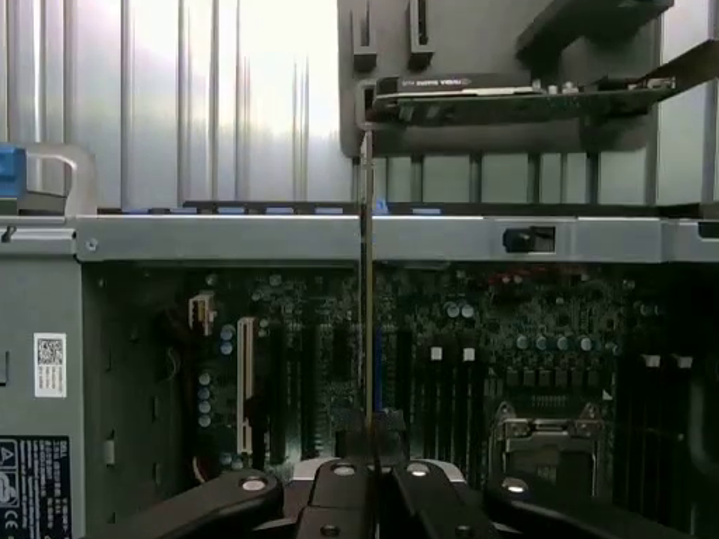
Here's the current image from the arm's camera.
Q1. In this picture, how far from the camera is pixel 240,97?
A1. About 367 millimetres from the camera.

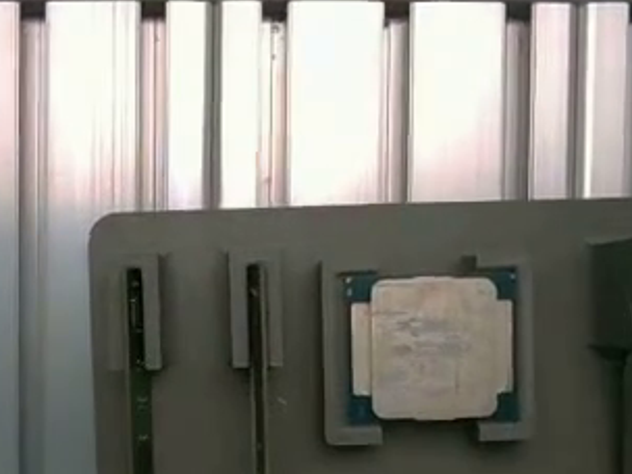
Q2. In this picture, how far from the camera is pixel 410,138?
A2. About 280 millimetres from the camera.

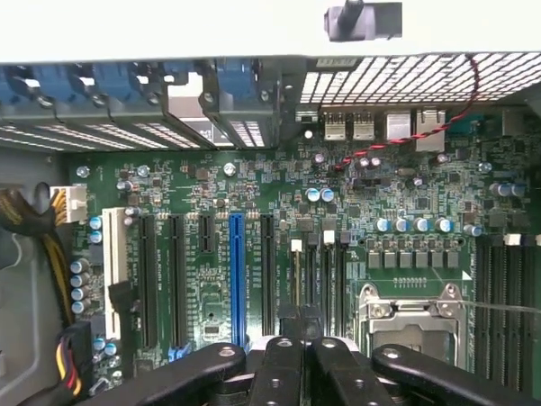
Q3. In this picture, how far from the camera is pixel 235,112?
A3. About 131 millimetres from the camera.

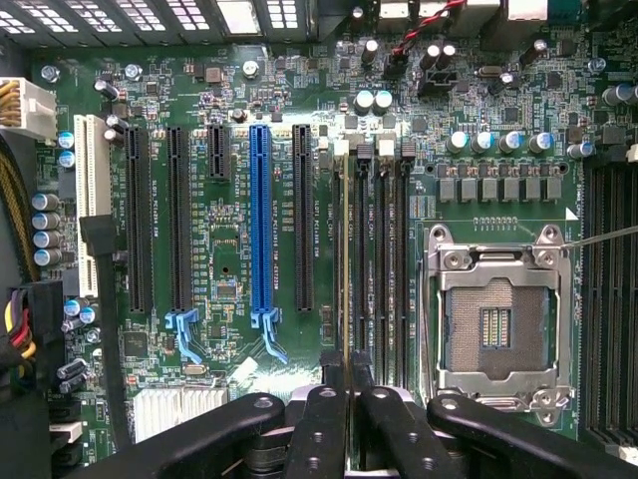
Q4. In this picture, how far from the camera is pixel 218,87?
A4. About 195 millimetres from the camera.

